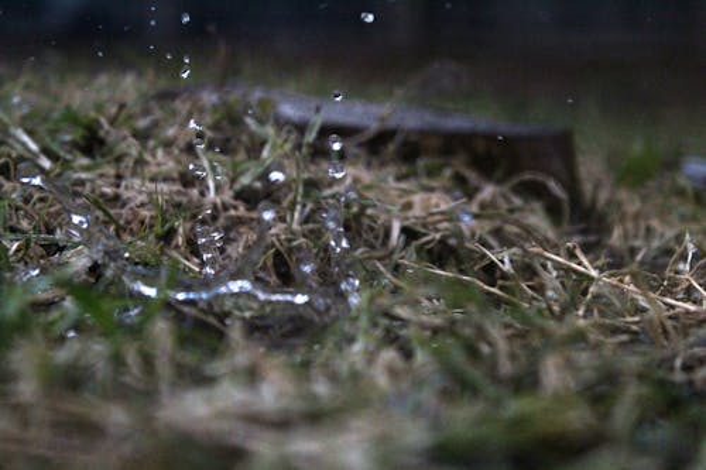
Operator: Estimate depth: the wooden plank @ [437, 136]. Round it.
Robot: Somewhere near 0.94 meters.
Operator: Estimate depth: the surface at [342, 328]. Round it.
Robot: Somewhere near 0.53 meters.
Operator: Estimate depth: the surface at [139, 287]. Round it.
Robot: Somewhere near 0.56 meters.
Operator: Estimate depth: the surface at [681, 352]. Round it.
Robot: Somewhere near 0.52 meters.
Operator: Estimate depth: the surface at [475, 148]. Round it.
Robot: Somewhere near 0.95 meters.
